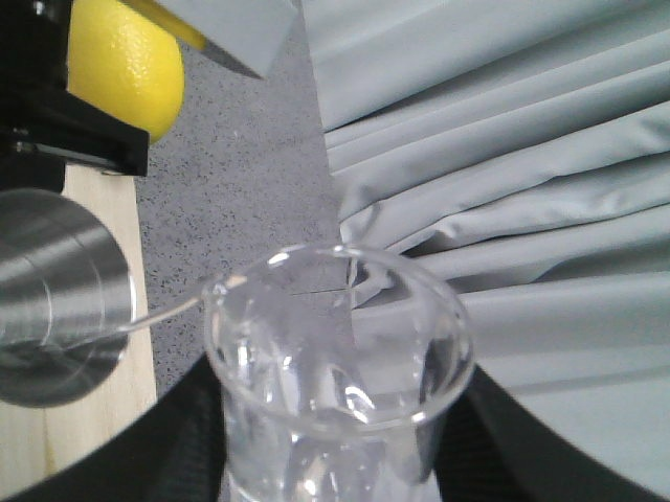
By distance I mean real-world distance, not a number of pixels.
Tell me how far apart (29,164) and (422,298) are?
11.5cm

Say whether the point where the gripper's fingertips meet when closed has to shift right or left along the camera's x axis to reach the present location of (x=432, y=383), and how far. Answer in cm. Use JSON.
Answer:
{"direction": "right", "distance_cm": 1.9}

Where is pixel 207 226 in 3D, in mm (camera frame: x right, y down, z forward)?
(-106, -11, 415)

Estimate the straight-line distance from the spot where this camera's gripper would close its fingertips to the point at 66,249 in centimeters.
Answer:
7.3

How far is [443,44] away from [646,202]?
0.902ft

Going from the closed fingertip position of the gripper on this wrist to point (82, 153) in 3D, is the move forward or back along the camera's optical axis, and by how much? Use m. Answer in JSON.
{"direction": "forward", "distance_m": 0.061}

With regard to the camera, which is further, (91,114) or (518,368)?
(518,368)

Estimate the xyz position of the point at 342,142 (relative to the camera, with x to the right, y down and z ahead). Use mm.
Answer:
(5, -124, 652)

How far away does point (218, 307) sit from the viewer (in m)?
0.102

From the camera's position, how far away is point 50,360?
0.411 feet

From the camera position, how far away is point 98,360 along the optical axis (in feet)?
0.420

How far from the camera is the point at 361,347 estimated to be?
4.89 inches

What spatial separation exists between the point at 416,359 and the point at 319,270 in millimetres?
30

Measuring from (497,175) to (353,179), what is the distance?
0.173 metres

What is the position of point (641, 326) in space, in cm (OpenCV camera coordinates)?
(30.2, 8.7, 51.6)

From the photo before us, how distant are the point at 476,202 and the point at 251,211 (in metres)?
0.244

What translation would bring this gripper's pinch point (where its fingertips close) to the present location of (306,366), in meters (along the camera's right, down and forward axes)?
(-0.008, -0.002, 0.005)

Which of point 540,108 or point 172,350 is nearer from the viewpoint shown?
point 172,350

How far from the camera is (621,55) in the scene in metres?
0.504

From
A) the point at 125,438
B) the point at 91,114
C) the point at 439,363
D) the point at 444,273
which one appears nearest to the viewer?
the point at 125,438

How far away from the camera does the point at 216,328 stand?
10.0 centimetres

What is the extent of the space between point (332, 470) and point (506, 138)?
524mm

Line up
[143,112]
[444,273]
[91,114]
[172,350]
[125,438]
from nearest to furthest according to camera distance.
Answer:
[125,438], [91,114], [143,112], [172,350], [444,273]

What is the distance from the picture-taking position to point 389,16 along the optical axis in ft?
2.069

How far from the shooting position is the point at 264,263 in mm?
107

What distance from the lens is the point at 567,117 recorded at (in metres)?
0.527

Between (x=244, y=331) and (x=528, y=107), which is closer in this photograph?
(x=244, y=331)
